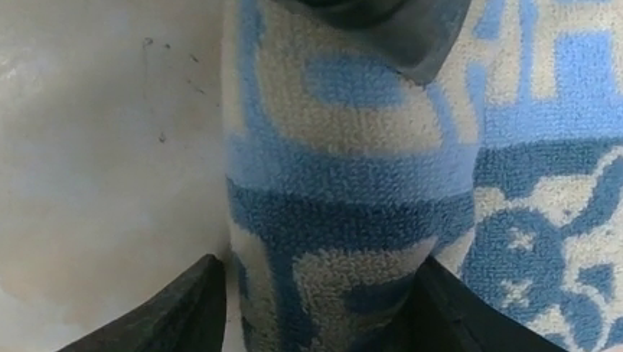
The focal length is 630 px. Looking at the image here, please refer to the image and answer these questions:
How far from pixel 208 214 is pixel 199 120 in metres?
0.022

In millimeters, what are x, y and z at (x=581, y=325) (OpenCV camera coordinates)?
(72, 40, 163)

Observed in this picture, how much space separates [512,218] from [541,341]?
0.216ft

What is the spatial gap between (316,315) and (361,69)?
4.9 cm

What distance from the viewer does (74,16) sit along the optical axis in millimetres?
132

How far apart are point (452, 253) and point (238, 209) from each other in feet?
0.159

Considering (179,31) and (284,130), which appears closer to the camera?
(284,130)

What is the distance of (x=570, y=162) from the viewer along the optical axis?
15.4cm

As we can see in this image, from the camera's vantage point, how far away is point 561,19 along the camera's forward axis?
5.82 inches

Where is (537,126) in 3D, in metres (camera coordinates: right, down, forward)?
(0.055, -0.012, 0.150)

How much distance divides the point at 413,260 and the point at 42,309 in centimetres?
8.4

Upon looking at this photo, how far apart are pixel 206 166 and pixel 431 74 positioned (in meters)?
0.061

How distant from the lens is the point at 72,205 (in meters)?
0.139

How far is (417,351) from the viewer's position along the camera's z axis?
126mm

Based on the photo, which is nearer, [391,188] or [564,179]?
[391,188]

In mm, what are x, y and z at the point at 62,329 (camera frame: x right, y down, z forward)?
(-57, 35, 145)

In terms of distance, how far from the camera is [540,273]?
157 millimetres

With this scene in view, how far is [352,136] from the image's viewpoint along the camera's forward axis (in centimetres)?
11.3

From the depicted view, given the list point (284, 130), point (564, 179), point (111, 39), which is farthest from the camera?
point (564, 179)

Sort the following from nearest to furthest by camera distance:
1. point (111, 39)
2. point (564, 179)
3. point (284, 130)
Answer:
1. point (284, 130)
2. point (111, 39)
3. point (564, 179)

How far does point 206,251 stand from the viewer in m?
0.151

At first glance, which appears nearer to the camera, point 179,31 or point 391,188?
point 391,188

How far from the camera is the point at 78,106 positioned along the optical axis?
13.6cm
